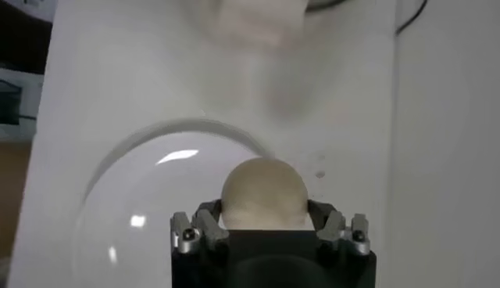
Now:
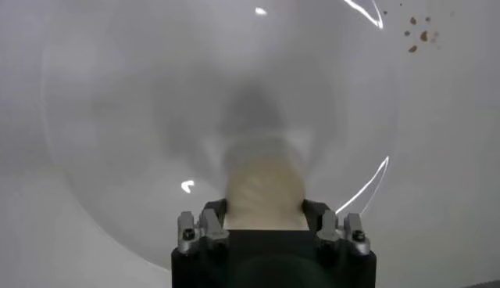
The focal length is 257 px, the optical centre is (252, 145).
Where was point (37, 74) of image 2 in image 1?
[72, 201]
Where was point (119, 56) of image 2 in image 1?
[126, 199]
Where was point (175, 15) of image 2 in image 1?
[165, 179]
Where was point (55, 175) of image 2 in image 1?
[63, 266]
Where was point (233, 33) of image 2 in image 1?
[198, 194]
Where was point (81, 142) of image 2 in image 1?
[88, 248]
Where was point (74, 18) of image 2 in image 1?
[106, 177]
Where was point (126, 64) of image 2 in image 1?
[129, 204]
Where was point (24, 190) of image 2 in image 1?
[39, 274]
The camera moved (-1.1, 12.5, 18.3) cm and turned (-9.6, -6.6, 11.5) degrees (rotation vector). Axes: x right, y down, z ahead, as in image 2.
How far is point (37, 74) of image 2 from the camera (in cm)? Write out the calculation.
Match in image 1: (72, 201)
Lens distortion: small
Without the rotation = (72, 201) rotated by (9.6, 6.6, -11.5) degrees = (126, 184)
Disparity in y = 184 - 74 = 110 px
Pixels from centre = 184 - 145 = 39 px
Depth = (focal length * move down - pixels from centre * move ahead) / disparity = (257 * 12.5 - 39 * 18.3) / 110 = (3212.5 - 713.7) / 110 = 2498.8 / 110 = 22.7 cm
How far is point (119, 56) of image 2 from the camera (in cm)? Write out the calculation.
Match in image 1: (126, 199)
Lens distortion: small
Without the rotation = (126, 199) rotated by (9.6, 6.6, -11.5) degrees = (172, 173)
Disparity in y = 173 - 56 = 117 px
Pixels from centre = 173 - 145 = 28 px
Depth = (focal length * move down - pixels from centre * move ahead) / disparity = (257 * 12.5 - 28 * 18.3) / 117 = (3212.5 - 512.4) / 117 = 2700.1 / 117 = 23.1 cm
